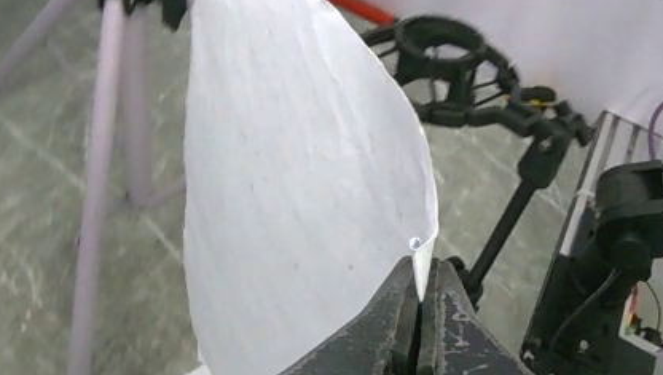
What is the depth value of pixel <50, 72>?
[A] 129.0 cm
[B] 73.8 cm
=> B
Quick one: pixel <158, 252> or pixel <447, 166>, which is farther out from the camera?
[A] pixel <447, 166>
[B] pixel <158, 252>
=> A
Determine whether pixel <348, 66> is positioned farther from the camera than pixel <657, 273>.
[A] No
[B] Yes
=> A
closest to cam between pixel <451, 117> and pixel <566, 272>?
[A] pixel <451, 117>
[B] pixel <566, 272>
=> A
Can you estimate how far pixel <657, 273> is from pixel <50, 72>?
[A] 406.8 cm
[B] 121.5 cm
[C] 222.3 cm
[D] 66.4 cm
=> D
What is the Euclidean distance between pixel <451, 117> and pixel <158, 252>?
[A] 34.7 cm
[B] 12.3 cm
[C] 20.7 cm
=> A
